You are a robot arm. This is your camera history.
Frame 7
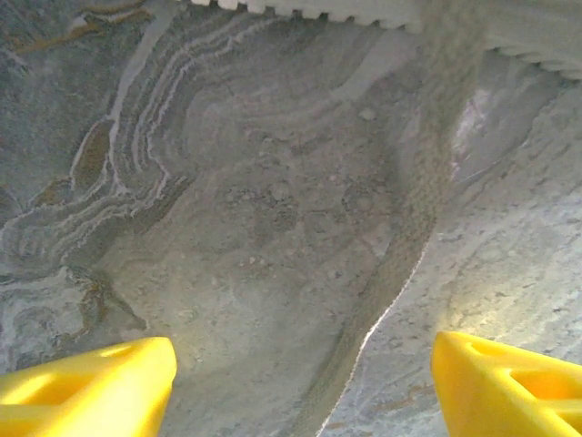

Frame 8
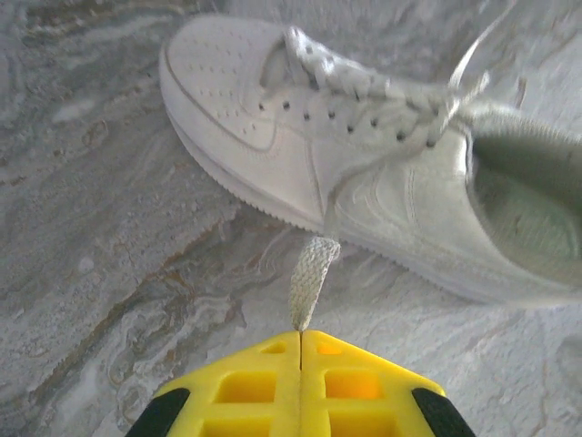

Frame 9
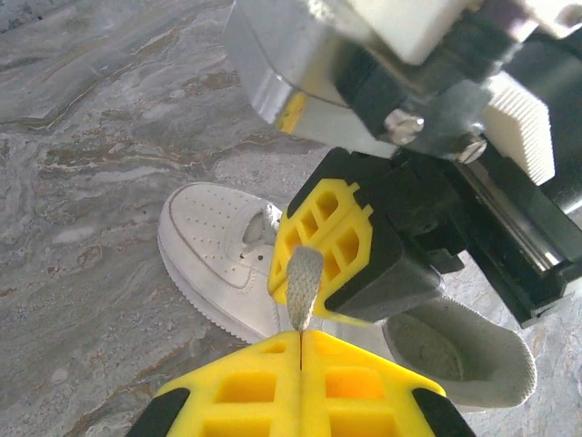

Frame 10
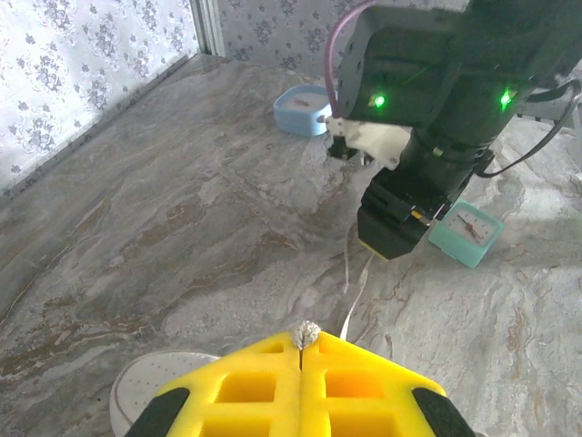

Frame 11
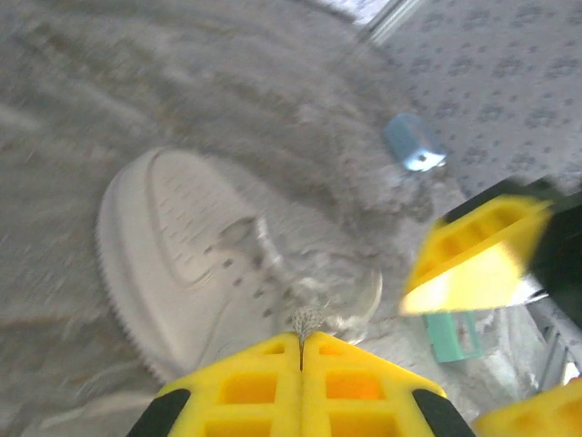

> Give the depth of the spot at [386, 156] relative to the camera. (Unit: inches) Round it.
22 inches
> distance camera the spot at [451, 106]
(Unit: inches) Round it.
30 inches
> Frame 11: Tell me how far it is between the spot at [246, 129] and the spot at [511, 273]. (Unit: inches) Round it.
11 inches
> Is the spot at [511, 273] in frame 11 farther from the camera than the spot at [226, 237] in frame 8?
no
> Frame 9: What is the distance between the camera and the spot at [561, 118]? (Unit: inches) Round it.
4 inches
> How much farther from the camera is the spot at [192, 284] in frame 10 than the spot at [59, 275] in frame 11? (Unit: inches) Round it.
7 inches
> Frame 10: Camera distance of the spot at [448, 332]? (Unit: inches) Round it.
14 inches
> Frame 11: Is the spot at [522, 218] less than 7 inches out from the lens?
yes
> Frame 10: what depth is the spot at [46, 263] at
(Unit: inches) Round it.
16 inches
